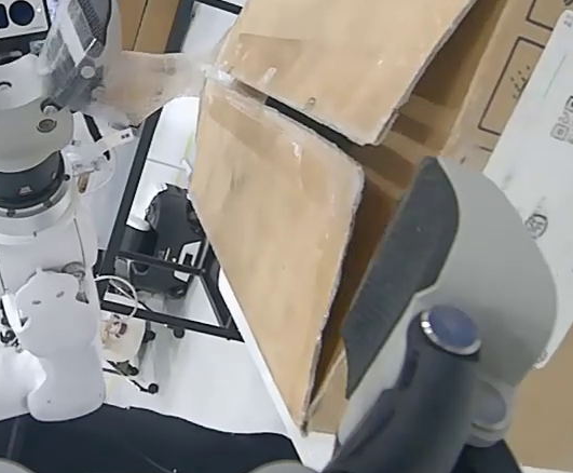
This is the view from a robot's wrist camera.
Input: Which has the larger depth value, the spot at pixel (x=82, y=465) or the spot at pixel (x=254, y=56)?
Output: spot at pixel (x=82, y=465)
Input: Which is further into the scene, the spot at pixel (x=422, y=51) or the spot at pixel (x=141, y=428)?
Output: spot at pixel (x=141, y=428)
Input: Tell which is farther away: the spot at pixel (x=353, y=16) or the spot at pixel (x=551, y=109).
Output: spot at pixel (x=353, y=16)
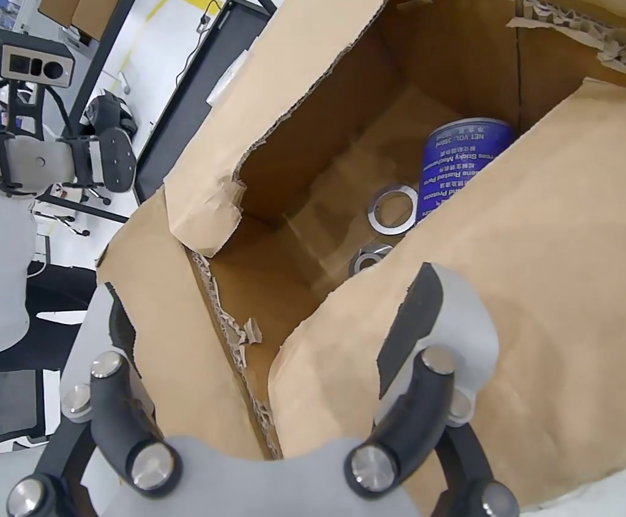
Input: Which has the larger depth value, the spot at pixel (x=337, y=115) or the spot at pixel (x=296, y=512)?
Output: spot at pixel (x=337, y=115)
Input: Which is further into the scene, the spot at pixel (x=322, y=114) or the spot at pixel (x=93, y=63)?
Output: spot at pixel (x=93, y=63)
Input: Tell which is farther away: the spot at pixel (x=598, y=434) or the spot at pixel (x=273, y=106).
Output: spot at pixel (x=273, y=106)
